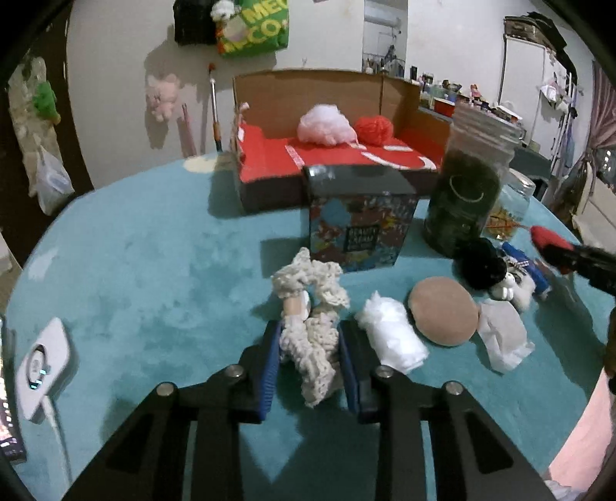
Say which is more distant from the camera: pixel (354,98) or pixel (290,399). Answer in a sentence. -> When pixel (354,98) and pixel (290,399) are compared by camera distance, the farther is pixel (354,98).
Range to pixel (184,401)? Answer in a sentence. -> From where the picture was taken, pixel (184,401) is about 0.063 m away.
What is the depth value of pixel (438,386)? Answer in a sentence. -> Pixel (438,386) appears at a camera distance of 0.107 m.
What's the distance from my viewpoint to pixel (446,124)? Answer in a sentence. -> Seen from the camera, pixel (446,124) lies at a depth of 0.310 m.
